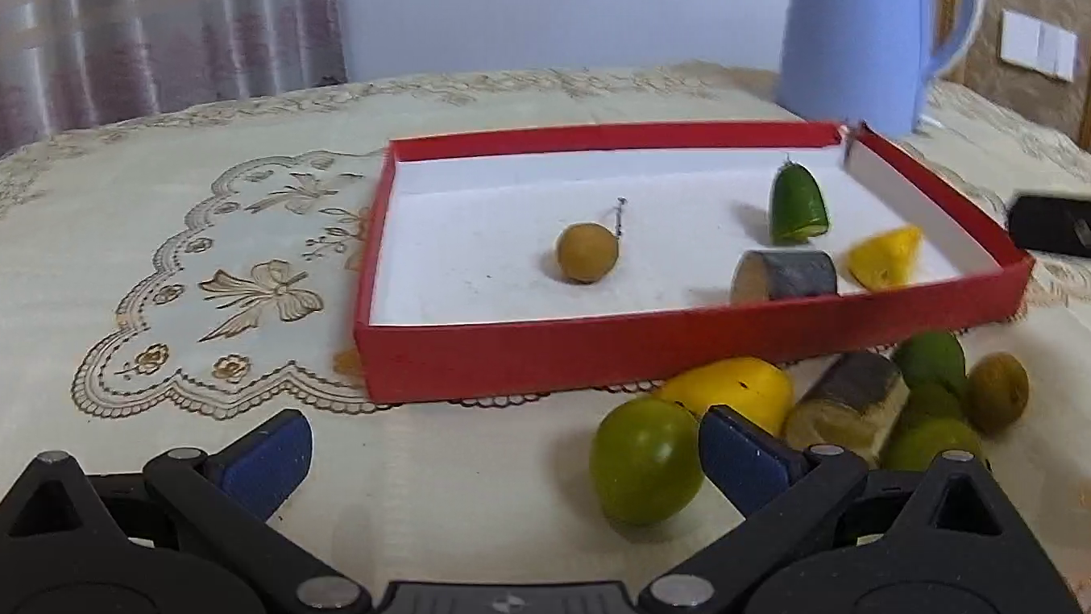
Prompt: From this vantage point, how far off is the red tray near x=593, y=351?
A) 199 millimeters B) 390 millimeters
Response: A)

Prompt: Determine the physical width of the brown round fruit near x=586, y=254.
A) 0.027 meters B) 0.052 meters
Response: A)

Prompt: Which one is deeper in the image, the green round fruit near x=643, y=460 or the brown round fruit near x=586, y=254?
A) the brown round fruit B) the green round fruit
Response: A)

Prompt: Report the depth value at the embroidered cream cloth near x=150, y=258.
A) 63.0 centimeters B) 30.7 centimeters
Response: B)

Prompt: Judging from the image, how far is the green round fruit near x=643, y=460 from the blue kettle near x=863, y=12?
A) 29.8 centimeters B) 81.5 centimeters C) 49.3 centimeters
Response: C)

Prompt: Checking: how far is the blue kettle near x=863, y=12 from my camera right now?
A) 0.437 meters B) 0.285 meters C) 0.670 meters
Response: A)

